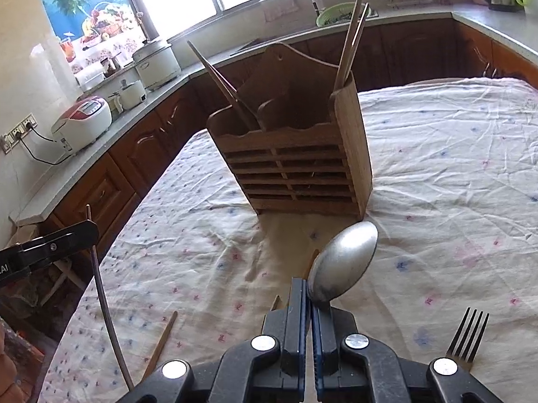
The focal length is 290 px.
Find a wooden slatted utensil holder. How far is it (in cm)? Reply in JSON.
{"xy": [307, 161], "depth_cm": 27.8}
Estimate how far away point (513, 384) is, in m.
0.137
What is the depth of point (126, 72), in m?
1.544
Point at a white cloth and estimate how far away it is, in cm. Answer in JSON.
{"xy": [489, 201], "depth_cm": 26.2}
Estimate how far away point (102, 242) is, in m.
0.926
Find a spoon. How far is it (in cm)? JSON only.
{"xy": [346, 256], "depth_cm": 10.0}
